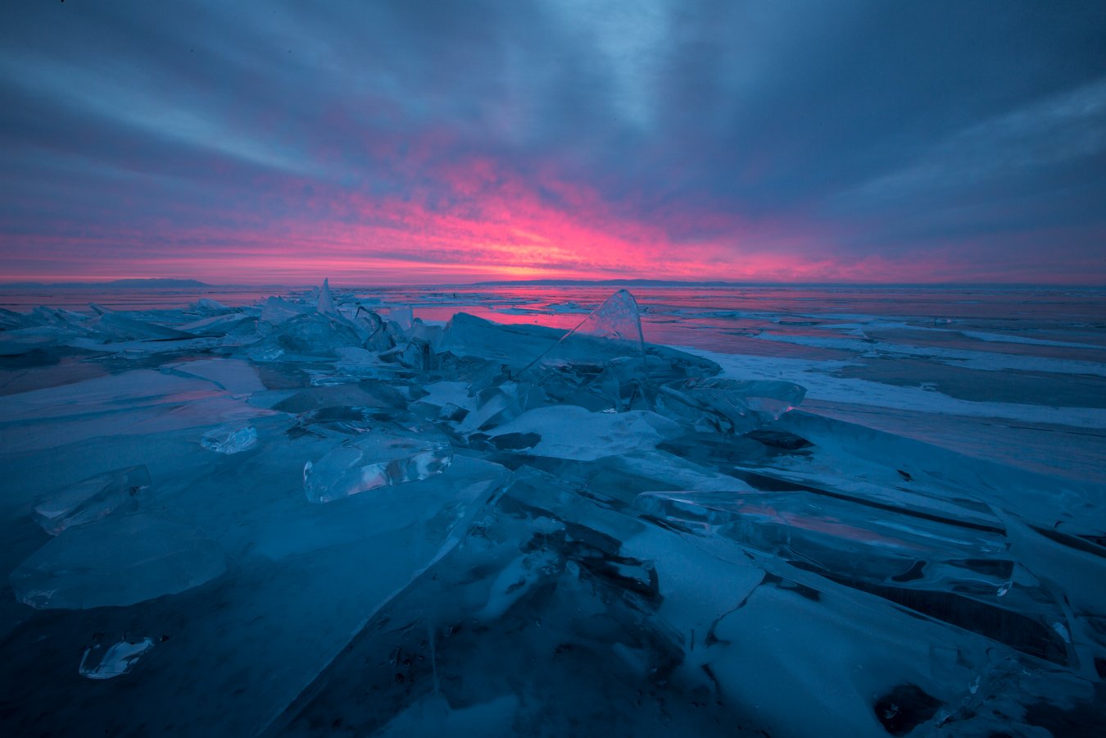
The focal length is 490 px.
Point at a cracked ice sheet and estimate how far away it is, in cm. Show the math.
Pixel: (591, 431)
Opposite edges: (493, 431), (682, 431)
Span in the image = 682 − 493 = 189 px
Physical span ≈ 80.6 cm
Depth = focal length × physical span / span in the image = 490 × 80.6 / 189 = 209.0 cm
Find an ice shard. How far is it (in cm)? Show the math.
Pixel: (119, 562)
Opposite edges: (10, 580), (220, 548)
Span in the image = √((220 − 10)² + (580 − 548)²) = 212 px
Physical span ≈ 49.5 cm
Depth = focal length × physical span / span in the image = 490 × 49.5 / 212 = 114.4 cm
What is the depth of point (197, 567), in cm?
117.6
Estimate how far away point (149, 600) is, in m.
1.112
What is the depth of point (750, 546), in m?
1.288
